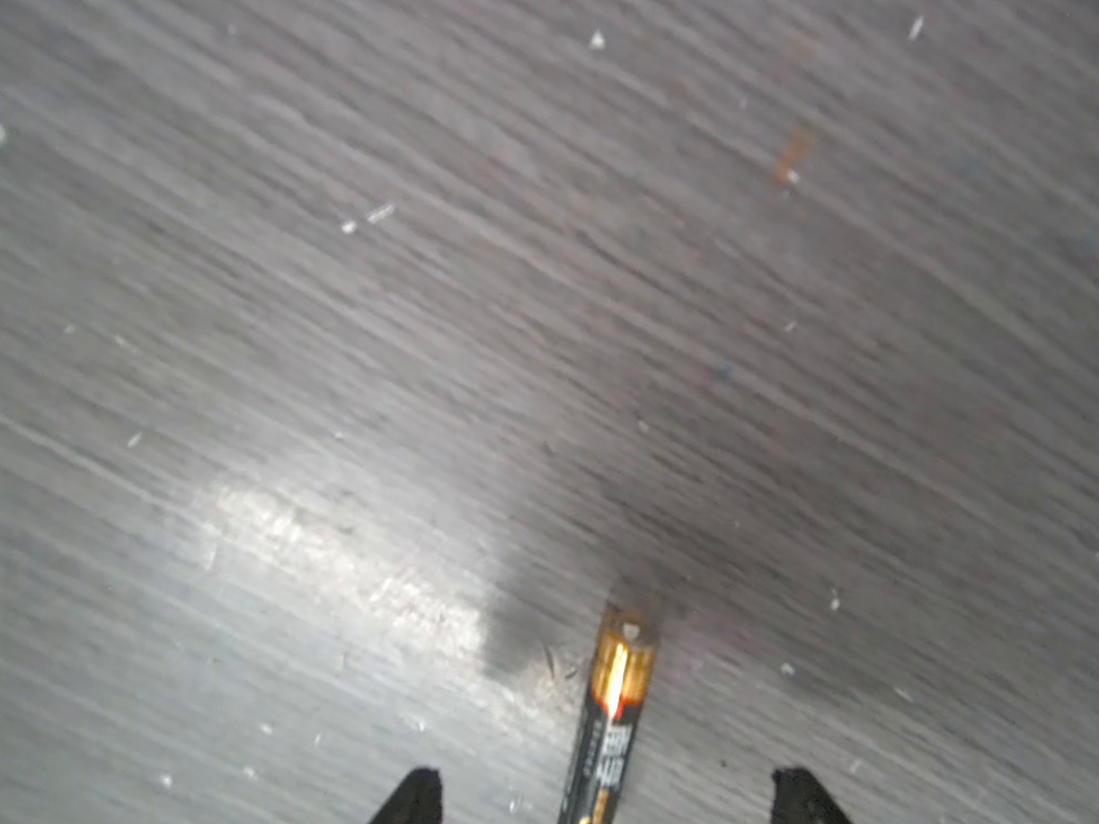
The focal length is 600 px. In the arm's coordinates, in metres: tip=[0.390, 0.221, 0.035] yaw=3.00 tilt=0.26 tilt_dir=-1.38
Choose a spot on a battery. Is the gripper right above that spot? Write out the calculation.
Battery: pixel (608, 729)
Spot straight below the gripper: (608, 750)
Error right in the image ≈ 0.000 m
Error up in the image ≈ 0.005 m
Image right, in the arm's axes = (cos(yaw), sin(yaw)) = (cos(3.00), sin(3.00)) = (-0.990, 0.141)
Image up, in the arm's axes = (-sin(yaw), cos(yaw)) = (-0.141, -0.990)
Move = error right * image right + error up * image up = 0.000 * (-0.990, 0.141) + 0.005 * (-0.141, -0.990) = (-0.001, -0.005) m
Target = tip + move = (0.390, 0.221) + (-0.001, -0.005) = (0.389, 0.216) m
Distance to move = sqrt((-0.001)^2 + (-0.005)^2) = 0.005 m
Lined up (within 0.02 m)? 0.005 < 0.02, so yes
